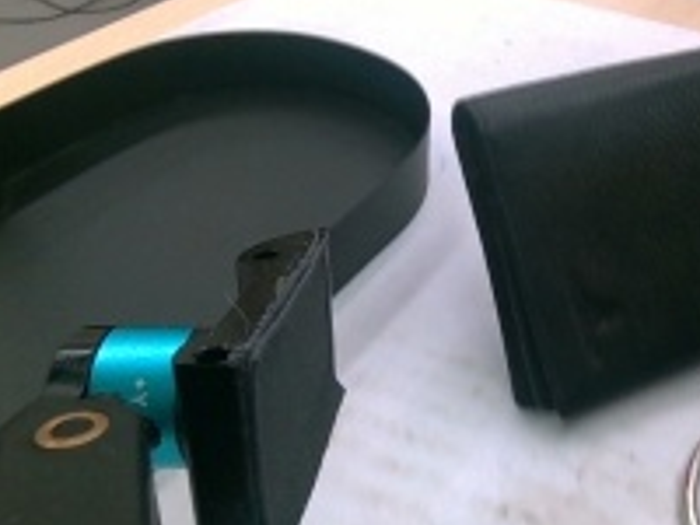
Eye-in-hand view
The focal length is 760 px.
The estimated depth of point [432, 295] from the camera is 11 in.
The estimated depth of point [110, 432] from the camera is 3 in.
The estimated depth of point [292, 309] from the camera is 3 in.
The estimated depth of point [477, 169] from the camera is 8 in.
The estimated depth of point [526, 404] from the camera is 9 in.
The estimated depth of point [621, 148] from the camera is 8 in.
